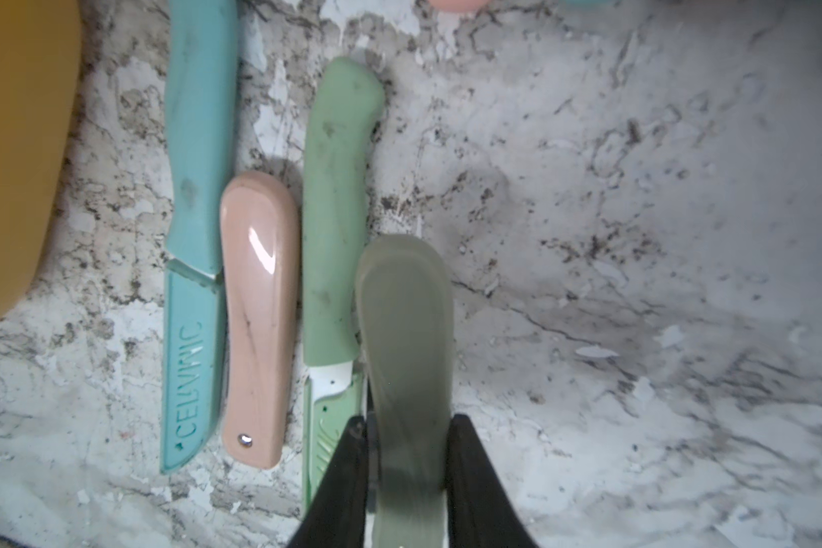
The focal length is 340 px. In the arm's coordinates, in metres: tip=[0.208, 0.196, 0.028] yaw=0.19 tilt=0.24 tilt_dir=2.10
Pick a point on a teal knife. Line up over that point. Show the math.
Teal knife: pixel (199, 153)
Where the gripper would land: (401, 437)
Gap right in the image ≈ -0.060 m
Gap up in the image ≈ 0.072 m
Image right, in the arm's axes = (cos(yaw), sin(yaw)) = (cos(0.19), sin(0.19)) = (0.982, 0.189)
Image up, in the arm's axes = (-sin(yaw), cos(yaw)) = (-0.189, 0.982)
Move = gap right × image right + gap up × image up = -0.060 × (0.982, 0.189) + 0.072 × (-0.189, 0.982) = (-0.073, 0.059) m
New position = tip + move = (0.208, 0.196) + (-0.073, 0.059) = (0.135, 0.255) m
Distance to move = √((-0.073)² + 0.059²) = 0.094 m
Lined up before moving (within 0.02 m)? 0.094 ≥ 0.02, so no
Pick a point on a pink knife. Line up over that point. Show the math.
Pink knife: pixel (259, 309)
Where the gripper would land: (401, 437)
Gap right in the image ≈ -0.046 m
Gap up in the image ≈ 0.027 m
Image right, in the arm's axes = (cos(yaw), sin(yaw)) = (cos(0.19), sin(0.19)) = (0.982, 0.189)
Image up, in the arm's axes = (-sin(yaw), cos(yaw)) = (-0.189, 0.982)
Move = gap right × image right + gap up × image up = -0.046 × (0.982, 0.189) + 0.027 × (-0.189, 0.982) = (-0.050, 0.018) m
New position = tip + move = (0.208, 0.196) + (-0.050, 0.018) = (0.158, 0.214) m
Distance to move = √((-0.050)² + 0.018²) = 0.053 m
Lined up before moving (within 0.02 m)? 0.053 ≥ 0.02, so no
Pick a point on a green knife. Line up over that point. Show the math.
Green knife: pixel (337, 206)
Where the gripper would land: (401, 437)
Gap right in the image ≈ -0.019 m
Gap up in the image ≈ 0.059 m
Image right, in the arm's axes = (cos(yaw), sin(yaw)) = (cos(0.19), sin(0.19)) = (0.982, 0.189)
Image up, in the arm's axes = (-sin(yaw), cos(yaw)) = (-0.189, 0.982)
Move = gap right × image right + gap up × image up = -0.019 × (0.982, 0.189) + 0.059 × (-0.189, 0.982) = (-0.030, 0.054) m
New position = tip + move = (0.208, 0.196) + (-0.030, 0.054) = (0.178, 0.250) m
Distance to move = √((-0.030)² + 0.054²) = 0.062 m
Lined up before moving (within 0.02 m)? 0.062 ≥ 0.02, so no
